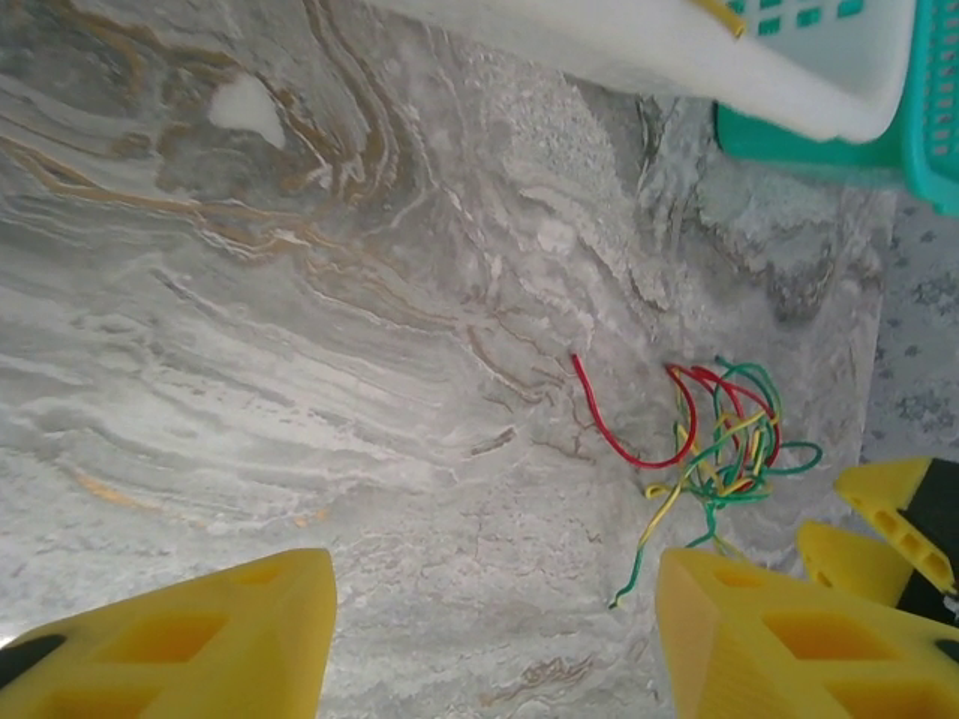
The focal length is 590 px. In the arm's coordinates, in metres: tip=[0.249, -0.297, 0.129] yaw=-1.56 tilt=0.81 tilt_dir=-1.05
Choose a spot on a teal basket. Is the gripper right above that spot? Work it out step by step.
Teal basket: pixel (914, 156)
Where the gripper would land: (240, 453)
Gap right in the picture ≈ 0.232 m
Gap up in the picture ≈ 0.105 m
Picture right, in the arm's axes = (cos(yaw), sin(yaw)) = (cos(-1.56), sin(-1.56)) = (0.011, -1.000)
Picture up, in the arm's axes = (-sin(yaw), cos(yaw)) = (1.000, 0.011)
Move = gap right · picture right + gap up · picture up = 0.232 · (0.011, -1.000) + 0.105 · (1.000, 0.011) = (0.108, -0.231) m
Target = tip + move = (0.249, -0.297) + (0.108, -0.231) = (0.357, -0.528) m
Length of the move = √(0.108² + (-0.231)²) = 0.255 m
Lined up (within 0.02 m)? 0.255 ≥ 0.02, so no
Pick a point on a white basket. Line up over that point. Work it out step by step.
White basket: pixel (661, 36)
Where the gripper would land: (240, 453)
Gap right in the picture ≈ 0.049 m
Gap up in the picture ≈ 0.098 m
Picture right, in the arm's axes = (cos(yaw), sin(yaw)) = (cos(-1.56), sin(-1.56)) = (0.011, -1.000)
Picture up, in the arm's axes = (-sin(yaw), cos(yaw)) = (1.000, 0.011)
Move = gap right · picture right + gap up · picture up = 0.049 · (0.011, -1.000) + 0.098 · (1.000, 0.011) = (0.099, -0.048) m
Target = tip + move = (0.249, -0.297) + (0.099, -0.048) = (0.348, -0.345) m
Length of the move = √(0.099² + (-0.048)²) = 0.110 m
Lined up before moving (within 0.02 m)? 0.110 ≥ 0.02, so no
